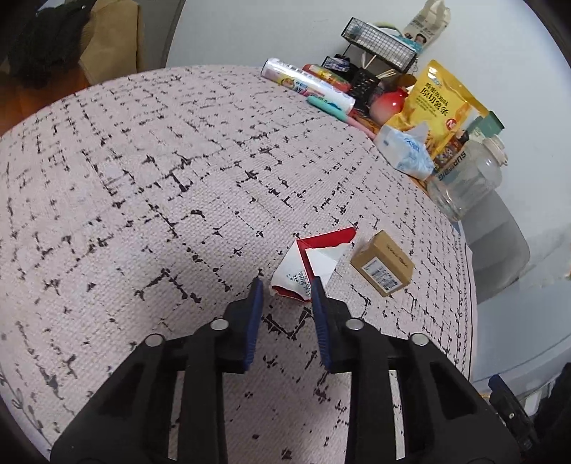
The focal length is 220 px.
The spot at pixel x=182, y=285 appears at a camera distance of 11.2 centimeters.
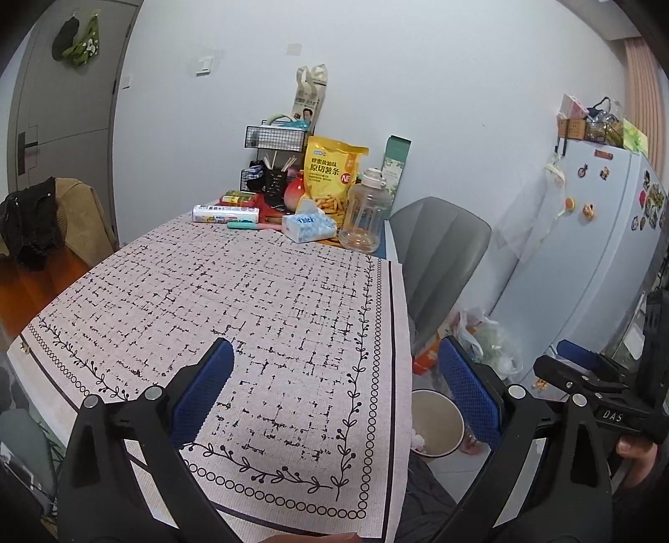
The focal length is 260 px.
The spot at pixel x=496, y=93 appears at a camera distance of 77.1 centimeters.
